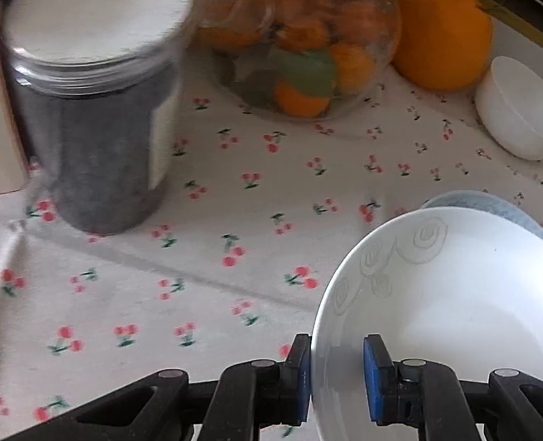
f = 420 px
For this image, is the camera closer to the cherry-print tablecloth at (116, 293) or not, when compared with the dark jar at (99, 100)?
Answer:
no
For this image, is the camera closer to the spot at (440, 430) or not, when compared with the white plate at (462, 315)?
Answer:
yes
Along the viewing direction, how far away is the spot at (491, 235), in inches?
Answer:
approx. 7.2 in
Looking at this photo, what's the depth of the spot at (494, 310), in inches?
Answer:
approx. 7.1 in
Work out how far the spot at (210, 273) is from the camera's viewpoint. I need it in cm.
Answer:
approx. 21.9 cm
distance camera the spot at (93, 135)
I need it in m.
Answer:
approx. 0.150 m
